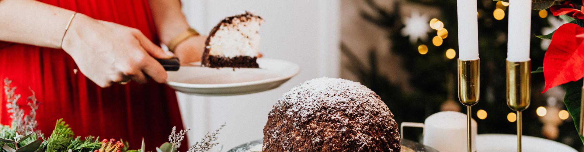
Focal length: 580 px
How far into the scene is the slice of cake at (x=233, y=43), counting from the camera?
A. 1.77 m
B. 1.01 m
B
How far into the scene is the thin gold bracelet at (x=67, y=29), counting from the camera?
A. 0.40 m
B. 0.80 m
B
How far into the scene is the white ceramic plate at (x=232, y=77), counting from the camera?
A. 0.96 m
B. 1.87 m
A
